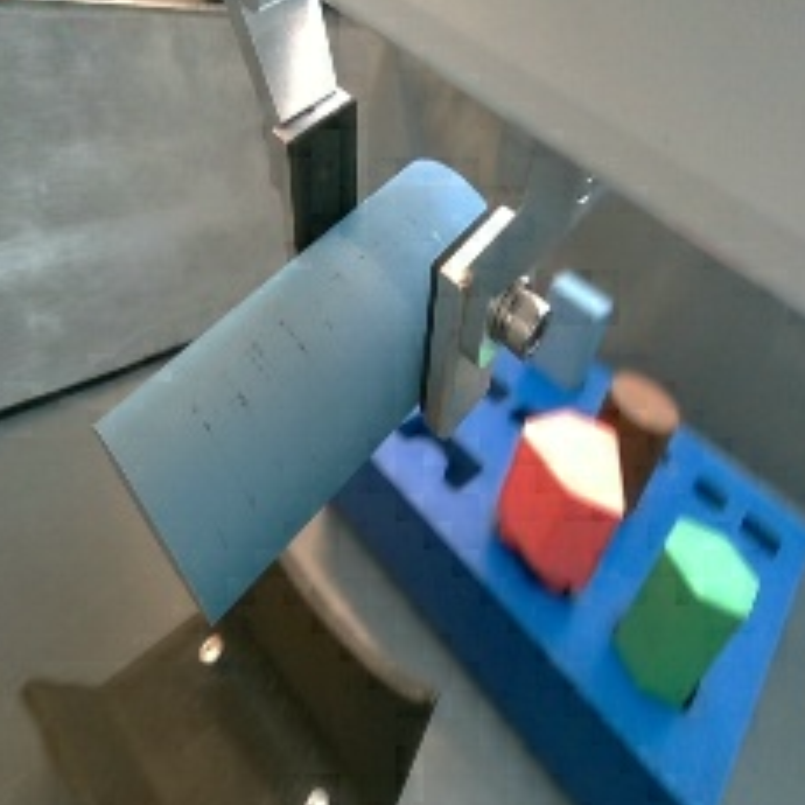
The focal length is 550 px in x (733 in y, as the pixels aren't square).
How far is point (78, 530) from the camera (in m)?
0.306
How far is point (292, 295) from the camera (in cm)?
12.7
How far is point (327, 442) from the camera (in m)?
0.123
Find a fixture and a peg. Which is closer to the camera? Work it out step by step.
Fixture: pixel (201, 750), depth ~ 24.0 cm
Peg: pixel (285, 418), depth ~ 11.7 cm
Comparison: 11.7 < 24.0
Answer: peg
